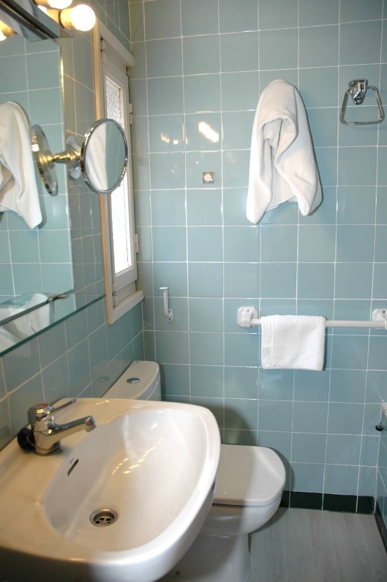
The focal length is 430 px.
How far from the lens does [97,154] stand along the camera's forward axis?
1374 mm

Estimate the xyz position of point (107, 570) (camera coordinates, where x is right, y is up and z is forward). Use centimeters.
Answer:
(-14, -45, 70)

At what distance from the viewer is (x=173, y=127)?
6.31 feet

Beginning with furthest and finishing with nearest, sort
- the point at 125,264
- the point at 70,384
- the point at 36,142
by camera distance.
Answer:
the point at 125,264 → the point at 70,384 → the point at 36,142

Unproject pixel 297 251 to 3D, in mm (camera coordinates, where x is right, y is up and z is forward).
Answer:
(463, 177, 1937)

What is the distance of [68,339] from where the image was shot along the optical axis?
1319 mm

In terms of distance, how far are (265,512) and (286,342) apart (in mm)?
696

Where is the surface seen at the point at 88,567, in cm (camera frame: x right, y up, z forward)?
(-17, -44, 69)

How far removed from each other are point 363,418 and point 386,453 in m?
0.18

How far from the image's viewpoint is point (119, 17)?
1.76 m

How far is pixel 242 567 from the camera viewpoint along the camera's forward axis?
169 cm

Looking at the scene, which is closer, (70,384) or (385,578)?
(70,384)

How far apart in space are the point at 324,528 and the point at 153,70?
87.1 inches

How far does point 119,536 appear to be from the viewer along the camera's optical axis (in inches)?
36.5

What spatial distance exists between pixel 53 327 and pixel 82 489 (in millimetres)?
438

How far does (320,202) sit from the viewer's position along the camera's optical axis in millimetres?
1826

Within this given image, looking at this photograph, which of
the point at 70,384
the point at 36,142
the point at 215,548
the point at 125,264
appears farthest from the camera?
the point at 125,264

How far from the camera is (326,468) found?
6.89ft

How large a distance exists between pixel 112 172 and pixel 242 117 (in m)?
0.72

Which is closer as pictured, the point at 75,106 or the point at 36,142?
the point at 36,142

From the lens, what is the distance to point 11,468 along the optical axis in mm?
942

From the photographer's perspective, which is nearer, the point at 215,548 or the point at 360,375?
the point at 215,548

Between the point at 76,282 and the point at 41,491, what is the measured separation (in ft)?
2.17
